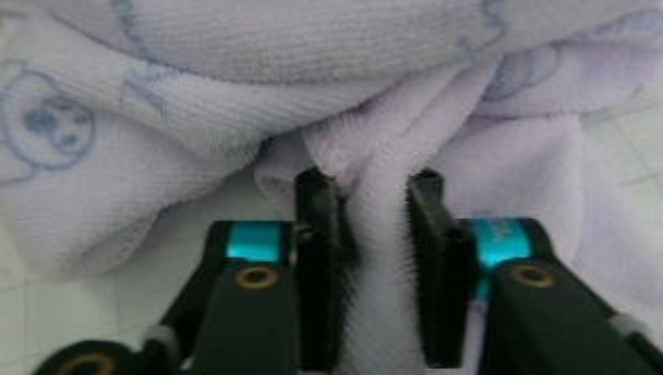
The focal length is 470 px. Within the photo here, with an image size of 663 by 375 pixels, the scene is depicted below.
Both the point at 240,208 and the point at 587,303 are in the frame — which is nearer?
the point at 587,303

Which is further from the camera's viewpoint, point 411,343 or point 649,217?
point 649,217

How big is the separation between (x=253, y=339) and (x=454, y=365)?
42 millimetres

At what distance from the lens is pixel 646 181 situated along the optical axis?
0.123m

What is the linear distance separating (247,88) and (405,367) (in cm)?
5.7

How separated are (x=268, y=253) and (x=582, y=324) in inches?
1.92

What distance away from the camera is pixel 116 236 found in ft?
0.353

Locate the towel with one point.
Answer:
(291, 26)

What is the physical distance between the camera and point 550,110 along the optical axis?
0.104 m

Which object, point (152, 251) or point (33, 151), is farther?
point (152, 251)

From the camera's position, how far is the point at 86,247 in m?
0.102

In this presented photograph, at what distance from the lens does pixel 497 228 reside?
0.083m

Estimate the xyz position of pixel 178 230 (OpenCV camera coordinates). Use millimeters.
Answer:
(-41, 11, 122)

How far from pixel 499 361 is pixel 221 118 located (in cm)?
5.8

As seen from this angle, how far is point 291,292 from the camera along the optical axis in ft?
0.222

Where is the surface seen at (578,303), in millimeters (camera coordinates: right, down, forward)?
(35, 16, 66)

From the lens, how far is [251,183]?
0.109 metres

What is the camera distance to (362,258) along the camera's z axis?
8.9 cm
